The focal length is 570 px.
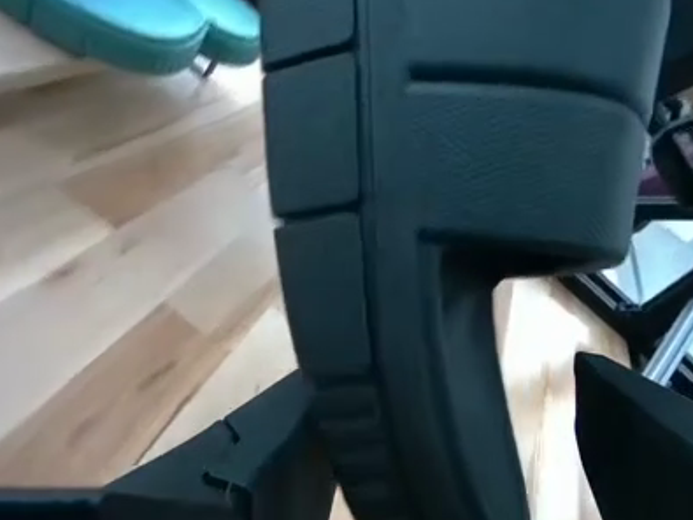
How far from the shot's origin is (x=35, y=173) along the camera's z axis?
1.042 feet

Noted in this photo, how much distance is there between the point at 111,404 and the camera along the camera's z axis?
25.8 cm

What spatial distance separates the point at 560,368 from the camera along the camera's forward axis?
512 mm

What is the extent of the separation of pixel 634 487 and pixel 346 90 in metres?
0.068

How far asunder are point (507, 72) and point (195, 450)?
5.6 cm

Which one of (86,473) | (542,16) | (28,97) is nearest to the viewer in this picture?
(542,16)

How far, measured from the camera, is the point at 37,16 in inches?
11.99

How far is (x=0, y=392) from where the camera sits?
23.8 centimetres

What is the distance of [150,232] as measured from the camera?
337 millimetres

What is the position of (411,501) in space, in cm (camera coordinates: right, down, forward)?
(0.8, 3.0, 6.9)

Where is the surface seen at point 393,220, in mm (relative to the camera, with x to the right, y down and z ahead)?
(6, -4, 64)

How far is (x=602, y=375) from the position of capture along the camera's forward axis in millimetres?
88

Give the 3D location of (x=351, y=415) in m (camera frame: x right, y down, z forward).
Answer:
(0.001, 0.019, 0.069)

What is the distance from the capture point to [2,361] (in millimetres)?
246

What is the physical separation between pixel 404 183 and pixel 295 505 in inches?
1.74

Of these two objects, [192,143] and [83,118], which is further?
[192,143]

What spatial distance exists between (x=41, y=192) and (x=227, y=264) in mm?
101

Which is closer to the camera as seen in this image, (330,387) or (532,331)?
(330,387)

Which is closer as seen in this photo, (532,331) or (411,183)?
(411,183)

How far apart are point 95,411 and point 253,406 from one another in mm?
200

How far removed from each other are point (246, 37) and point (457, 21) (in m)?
0.364

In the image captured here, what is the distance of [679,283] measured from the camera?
61.0 cm

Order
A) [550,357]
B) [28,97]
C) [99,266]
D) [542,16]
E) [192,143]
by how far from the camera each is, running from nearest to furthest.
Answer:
1. [542,16]
2. [99,266]
3. [28,97]
4. [192,143]
5. [550,357]
